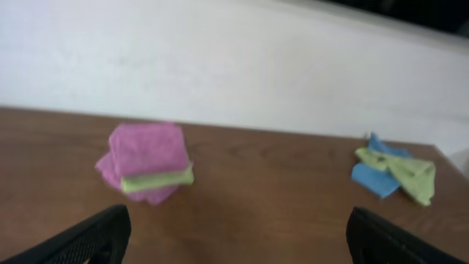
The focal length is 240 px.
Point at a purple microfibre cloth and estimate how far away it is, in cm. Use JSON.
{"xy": [147, 145], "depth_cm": 50.4}
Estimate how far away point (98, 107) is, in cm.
66.8
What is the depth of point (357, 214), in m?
0.088
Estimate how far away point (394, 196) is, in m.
0.704
